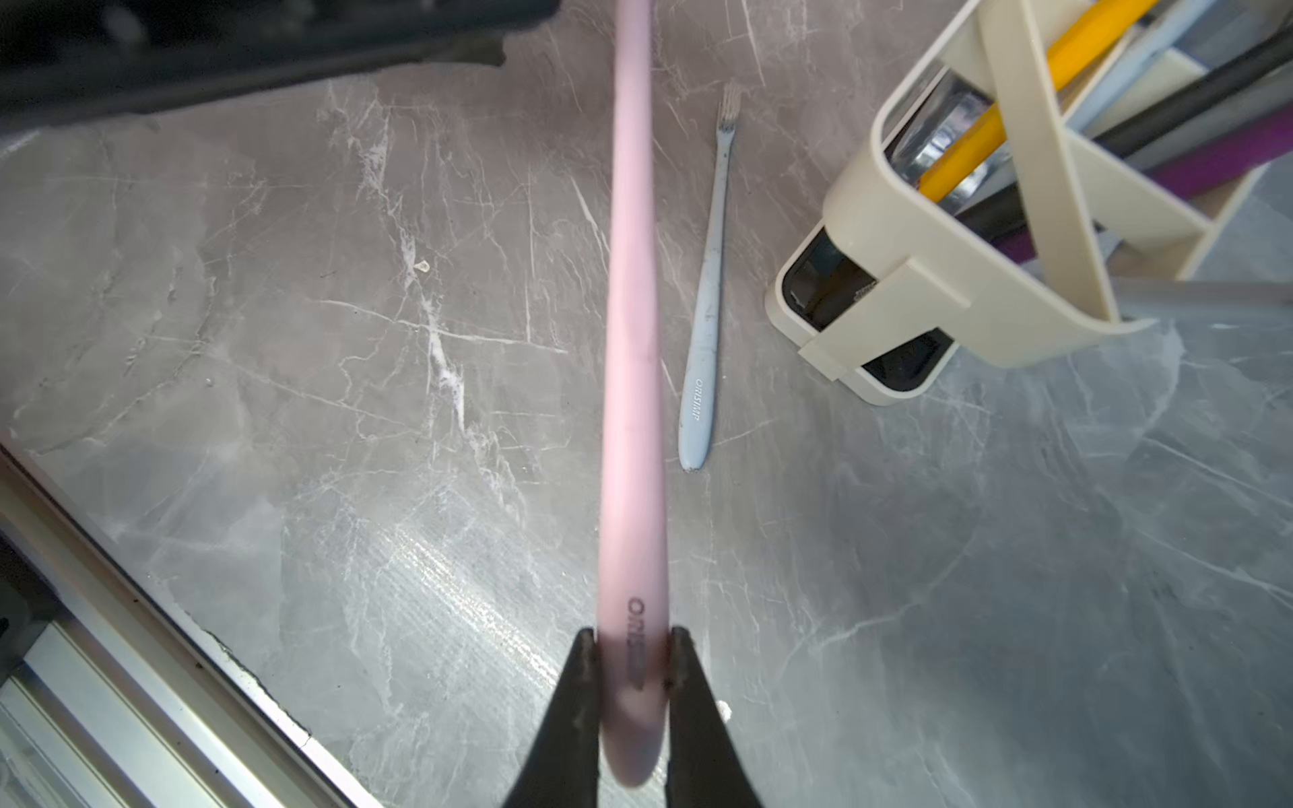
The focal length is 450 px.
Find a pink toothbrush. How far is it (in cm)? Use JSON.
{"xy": [630, 565], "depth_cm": 9.2}
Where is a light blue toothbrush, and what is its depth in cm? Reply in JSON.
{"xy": [702, 355], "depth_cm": 21.9}
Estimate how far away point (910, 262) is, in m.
0.127
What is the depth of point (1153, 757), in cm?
18.8
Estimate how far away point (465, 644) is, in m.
0.212
